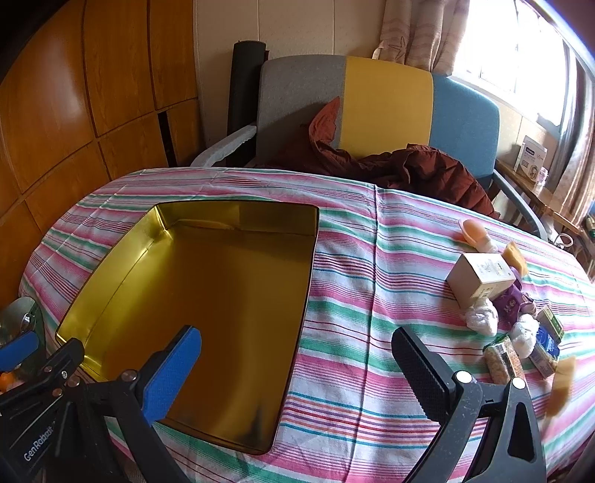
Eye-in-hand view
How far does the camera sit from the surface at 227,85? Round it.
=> Around 99 cm.
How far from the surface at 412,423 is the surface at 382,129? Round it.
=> Around 96 cm.
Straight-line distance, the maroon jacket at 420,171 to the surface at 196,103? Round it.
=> Around 130 cm.
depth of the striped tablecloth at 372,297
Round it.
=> Around 25 cm.
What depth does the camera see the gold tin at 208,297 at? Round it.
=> Around 25 cm.
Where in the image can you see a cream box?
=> 480,277
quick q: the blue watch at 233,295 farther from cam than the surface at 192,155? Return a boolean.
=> No blue watch in this image.
